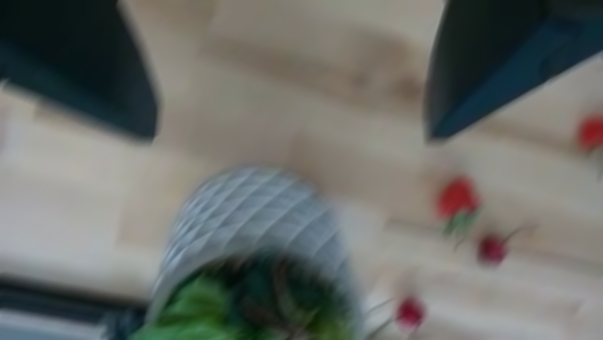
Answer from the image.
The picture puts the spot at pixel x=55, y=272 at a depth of 38.8 cm.
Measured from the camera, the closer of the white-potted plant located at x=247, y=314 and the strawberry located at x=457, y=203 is the white-potted plant.
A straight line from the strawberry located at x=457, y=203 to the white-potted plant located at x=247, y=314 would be 20.4 cm long.
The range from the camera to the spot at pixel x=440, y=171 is 38.4 cm.
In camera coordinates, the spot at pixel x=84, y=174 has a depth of 36.1 cm.
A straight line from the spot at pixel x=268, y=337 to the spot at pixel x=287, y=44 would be 20.2 cm long.
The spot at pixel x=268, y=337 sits 24.0 cm from the camera.
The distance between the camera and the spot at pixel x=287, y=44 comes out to 34.0 cm.
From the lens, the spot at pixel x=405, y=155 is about 37.7 cm away.
